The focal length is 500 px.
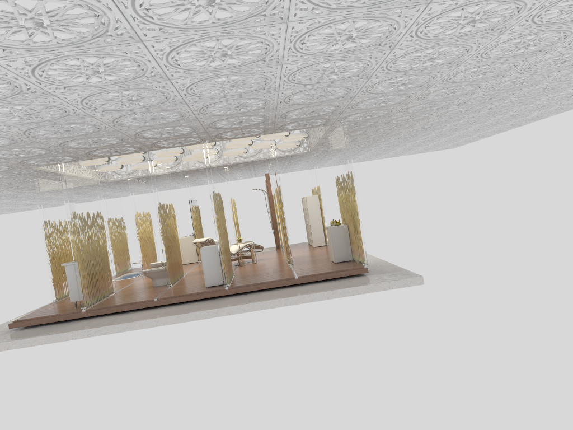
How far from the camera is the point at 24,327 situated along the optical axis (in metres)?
8.76

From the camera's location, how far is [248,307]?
307 inches

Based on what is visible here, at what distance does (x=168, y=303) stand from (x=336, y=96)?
4515 millimetres

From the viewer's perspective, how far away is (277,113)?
821cm

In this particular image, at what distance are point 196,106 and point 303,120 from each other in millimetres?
2902

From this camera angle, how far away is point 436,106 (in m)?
9.85

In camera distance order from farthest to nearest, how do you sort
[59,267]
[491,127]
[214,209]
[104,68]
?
[491,127], [59,267], [214,209], [104,68]

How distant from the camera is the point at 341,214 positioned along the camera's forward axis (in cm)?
1050

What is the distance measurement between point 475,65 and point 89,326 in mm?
6998

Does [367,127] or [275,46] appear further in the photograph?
[367,127]

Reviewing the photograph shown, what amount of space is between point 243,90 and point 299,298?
131 inches

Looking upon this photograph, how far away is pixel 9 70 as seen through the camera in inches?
173

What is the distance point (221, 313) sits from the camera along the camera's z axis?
25.5 ft

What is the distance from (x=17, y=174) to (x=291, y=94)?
6919 mm

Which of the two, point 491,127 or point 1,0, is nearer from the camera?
point 1,0

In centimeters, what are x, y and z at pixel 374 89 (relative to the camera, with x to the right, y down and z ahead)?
(133, -189, 748)

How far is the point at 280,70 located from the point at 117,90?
182 cm

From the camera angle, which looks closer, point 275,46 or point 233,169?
point 275,46

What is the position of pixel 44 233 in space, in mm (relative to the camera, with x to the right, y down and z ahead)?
(-5089, 394, 10435)

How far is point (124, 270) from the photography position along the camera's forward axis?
15465 mm

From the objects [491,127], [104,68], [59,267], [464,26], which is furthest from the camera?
[491,127]

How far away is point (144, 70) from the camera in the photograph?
4.94m

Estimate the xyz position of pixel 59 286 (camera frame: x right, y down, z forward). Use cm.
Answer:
(-485, 153, 1059)
